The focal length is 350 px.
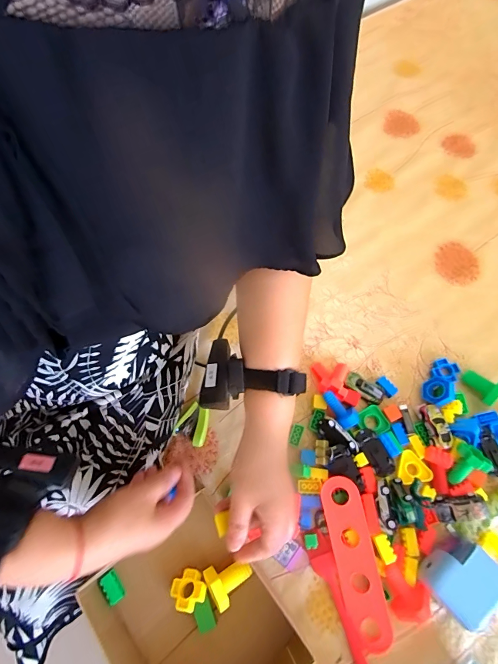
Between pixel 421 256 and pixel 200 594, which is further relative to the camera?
pixel 421 256

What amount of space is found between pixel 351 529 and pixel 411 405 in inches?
8.04

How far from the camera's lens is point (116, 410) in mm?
402

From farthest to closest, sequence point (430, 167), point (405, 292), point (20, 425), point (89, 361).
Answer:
1. point (430, 167)
2. point (405, 292)
3. point (20, 425)
4. point (89, 361)

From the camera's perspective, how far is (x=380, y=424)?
0.524 meters

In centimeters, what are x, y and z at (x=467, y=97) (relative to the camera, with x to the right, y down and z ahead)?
(52.5, -56.4, 82.8)

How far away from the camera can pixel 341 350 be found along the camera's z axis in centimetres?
57.7

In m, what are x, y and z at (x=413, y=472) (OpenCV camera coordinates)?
(0.235, 0.200, 0.492)

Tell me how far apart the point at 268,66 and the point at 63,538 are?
34.5 centimetres

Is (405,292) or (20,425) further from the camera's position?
(405,292)

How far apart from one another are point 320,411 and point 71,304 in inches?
15.63

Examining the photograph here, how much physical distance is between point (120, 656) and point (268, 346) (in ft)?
1.268

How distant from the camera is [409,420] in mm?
513

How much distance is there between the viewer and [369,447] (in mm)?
483

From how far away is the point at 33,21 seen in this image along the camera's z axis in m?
0.124

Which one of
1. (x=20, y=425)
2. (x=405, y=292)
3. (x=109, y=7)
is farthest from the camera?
(x=405, y=292)

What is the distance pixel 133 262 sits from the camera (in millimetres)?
208

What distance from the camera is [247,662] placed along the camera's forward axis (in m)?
0.400

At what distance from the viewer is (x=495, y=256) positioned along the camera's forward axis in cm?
65.4

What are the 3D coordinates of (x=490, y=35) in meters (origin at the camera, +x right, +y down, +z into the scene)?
(0.625, -0.767, 0.892)

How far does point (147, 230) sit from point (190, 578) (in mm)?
418

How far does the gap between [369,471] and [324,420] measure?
0.298ft

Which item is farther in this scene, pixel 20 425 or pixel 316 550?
pixel 316 550
